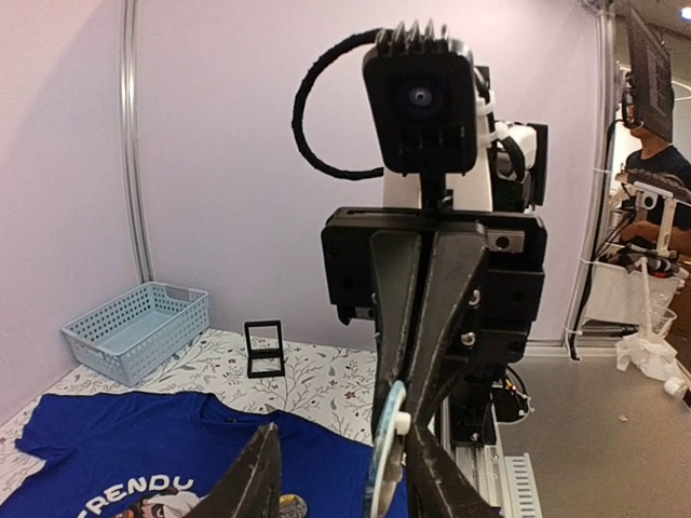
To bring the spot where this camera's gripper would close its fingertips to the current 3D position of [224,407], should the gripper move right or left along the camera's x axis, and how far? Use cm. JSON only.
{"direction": "left", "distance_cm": 19.6}

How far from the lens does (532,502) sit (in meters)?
0.35

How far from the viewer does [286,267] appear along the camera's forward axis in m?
0.79

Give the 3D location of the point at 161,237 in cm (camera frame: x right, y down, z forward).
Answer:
(-44.9, -4.0, 84.1)

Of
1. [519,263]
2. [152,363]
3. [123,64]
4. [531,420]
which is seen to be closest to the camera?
[519,263]

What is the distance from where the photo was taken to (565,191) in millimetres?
613

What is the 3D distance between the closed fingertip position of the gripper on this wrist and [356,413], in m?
0.50

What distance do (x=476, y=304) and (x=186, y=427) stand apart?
524 millimetres

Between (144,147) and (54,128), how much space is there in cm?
24.3

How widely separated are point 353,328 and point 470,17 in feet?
2.21

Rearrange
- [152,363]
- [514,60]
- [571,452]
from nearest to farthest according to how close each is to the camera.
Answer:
[571,452] < [514,60] < [152,363]

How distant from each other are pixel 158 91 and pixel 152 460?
2.477 feet

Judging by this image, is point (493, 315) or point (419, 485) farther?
point (493, 315)

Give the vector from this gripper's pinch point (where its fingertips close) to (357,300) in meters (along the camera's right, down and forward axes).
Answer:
(0.007, -0.029, 0.086)

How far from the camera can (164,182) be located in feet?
2.60

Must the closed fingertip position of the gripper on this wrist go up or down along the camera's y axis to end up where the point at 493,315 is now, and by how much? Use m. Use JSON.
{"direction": "up", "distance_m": 0.024}

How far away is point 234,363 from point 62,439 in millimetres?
363

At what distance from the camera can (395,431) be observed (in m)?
0.09

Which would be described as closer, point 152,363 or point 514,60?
point 514,60

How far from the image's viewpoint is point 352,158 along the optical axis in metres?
0.68

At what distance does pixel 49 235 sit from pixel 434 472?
793 millimetres

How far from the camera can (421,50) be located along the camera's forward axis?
0.10m

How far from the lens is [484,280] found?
0.14 m

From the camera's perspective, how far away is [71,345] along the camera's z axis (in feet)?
2.00

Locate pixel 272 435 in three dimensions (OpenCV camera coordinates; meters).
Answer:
(-0.018, 0.046, 0.086)

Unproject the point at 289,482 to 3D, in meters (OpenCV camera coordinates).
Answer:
(-0.068, 0.296, 0.410)

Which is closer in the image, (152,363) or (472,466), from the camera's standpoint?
(472,466)
